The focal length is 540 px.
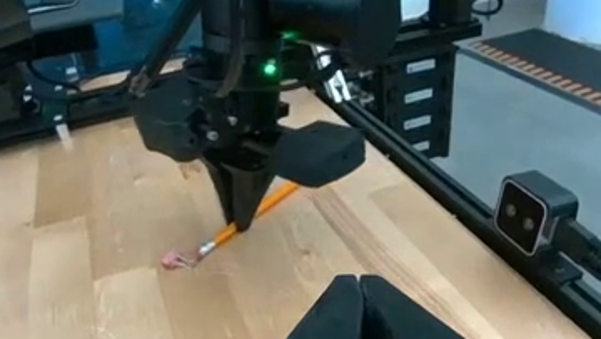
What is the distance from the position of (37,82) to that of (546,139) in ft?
6.62

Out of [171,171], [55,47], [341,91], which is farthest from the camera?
[55,47]

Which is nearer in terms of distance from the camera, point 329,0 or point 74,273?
point 329,0

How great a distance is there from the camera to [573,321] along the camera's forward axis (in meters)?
0.34

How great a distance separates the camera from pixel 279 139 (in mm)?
379

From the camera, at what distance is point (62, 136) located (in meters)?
0.64

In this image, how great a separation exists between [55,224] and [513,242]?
1.267ft

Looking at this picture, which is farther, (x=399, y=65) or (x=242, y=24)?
(x=399, y=65)

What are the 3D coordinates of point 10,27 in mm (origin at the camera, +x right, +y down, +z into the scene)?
(-305, -149, 577)

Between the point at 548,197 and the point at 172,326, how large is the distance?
0.26 metres

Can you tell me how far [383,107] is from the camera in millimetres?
801

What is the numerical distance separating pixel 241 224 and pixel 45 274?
0.525 ft

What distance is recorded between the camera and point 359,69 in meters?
0.32

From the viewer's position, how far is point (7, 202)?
1.721 ft

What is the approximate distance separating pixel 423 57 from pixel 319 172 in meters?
0.50

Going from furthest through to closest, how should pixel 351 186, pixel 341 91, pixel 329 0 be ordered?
1. pixel 341 91
2. pixel 351 186
3. pixel 329 0

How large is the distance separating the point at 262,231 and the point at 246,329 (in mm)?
109

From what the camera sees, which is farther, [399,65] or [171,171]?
[399,65]

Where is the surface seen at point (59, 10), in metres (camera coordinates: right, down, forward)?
(-0.402, -0.263, 0.916)

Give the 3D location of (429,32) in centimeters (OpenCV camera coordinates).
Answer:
(18.4, -19.4, 78.6)

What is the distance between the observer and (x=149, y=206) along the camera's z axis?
495mm

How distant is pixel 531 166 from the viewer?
2.02m

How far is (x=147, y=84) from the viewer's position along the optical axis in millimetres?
672
